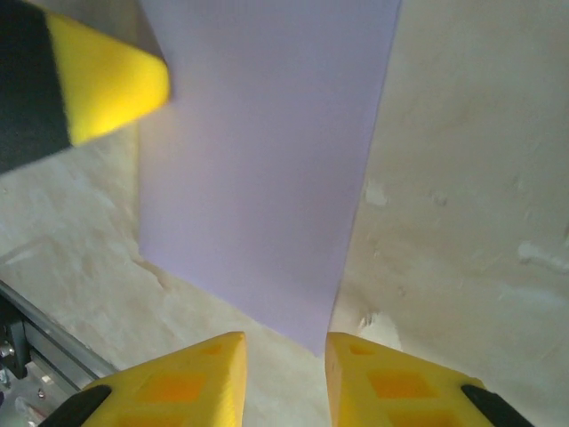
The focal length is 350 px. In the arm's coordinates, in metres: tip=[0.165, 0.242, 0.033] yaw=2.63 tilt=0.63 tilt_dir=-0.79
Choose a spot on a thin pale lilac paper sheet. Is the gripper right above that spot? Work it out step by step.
Thin pale lilac paper sheet: at (253, 157)
Spot straight below the gripper: (330, 308)
Offset right in the image ≈ -0.030 m
Offset up in the image ≈ 0.046 m
Image right, in the arm's axes = (cos(yaw), sin(yaw)) = (cos(2.63), sin(2.63)) = (-0.872, 0.490)
Image up, in the arm's axes = (-sin(yaw), cos(yaw)) = (-0.490, -0.872)
Move = offset right · image right + offset up · image up = -0.030 · (-0.872, 0.490) + 0.046 · (-0.490, -0.872) = (0.004, -0.055) m
Goal = tip + move = (0.165, 0.242) + (0.004, -0.055) = (0.169, 0.187) m
Length of the move = √(0.004² + (-0.055)²) = 0.055 m
Lined up (within 0.02 m)? 0.055 ≥ 0.02, so no
